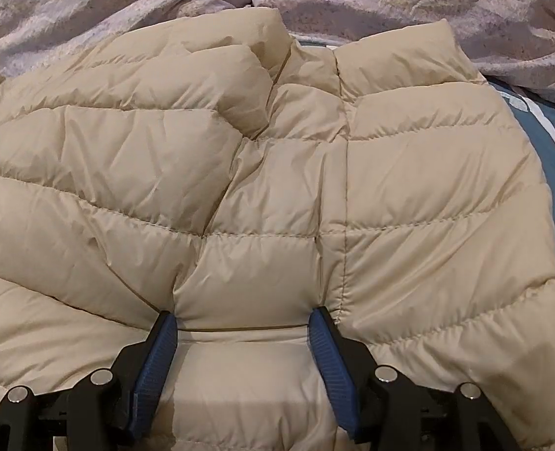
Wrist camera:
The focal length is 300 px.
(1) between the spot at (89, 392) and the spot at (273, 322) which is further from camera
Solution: spot at (273, 322)
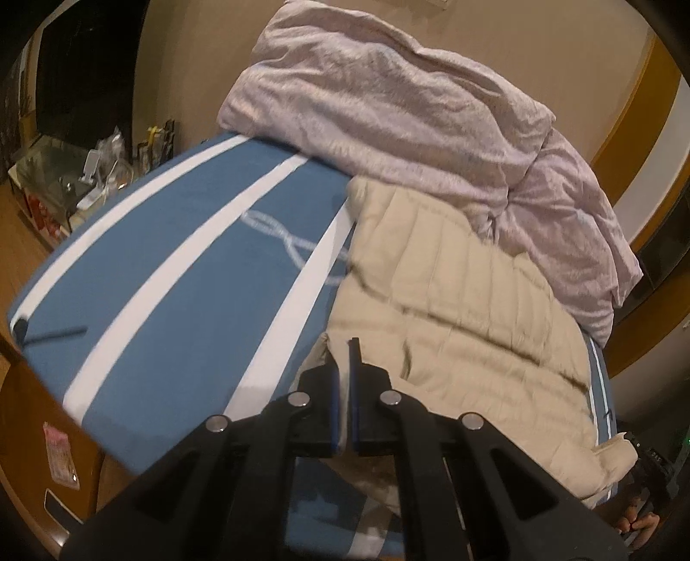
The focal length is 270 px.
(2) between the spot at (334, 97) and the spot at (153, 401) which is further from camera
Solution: spot at (334, 97)
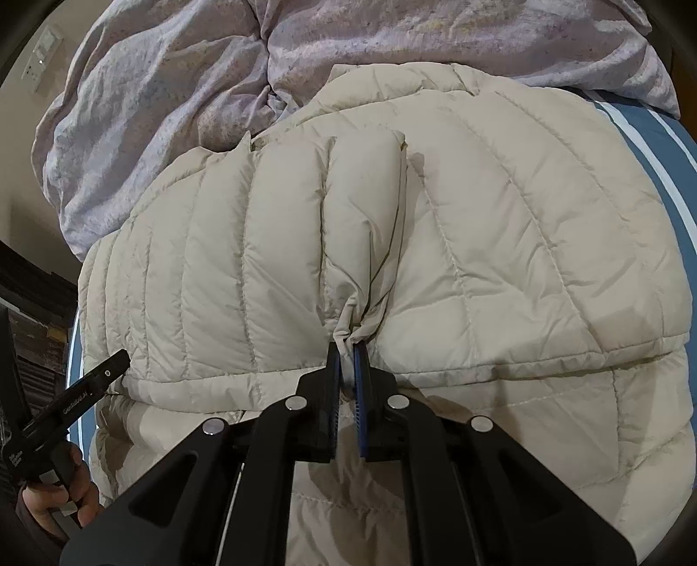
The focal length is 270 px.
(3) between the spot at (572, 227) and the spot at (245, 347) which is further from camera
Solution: spot at (245, 347)
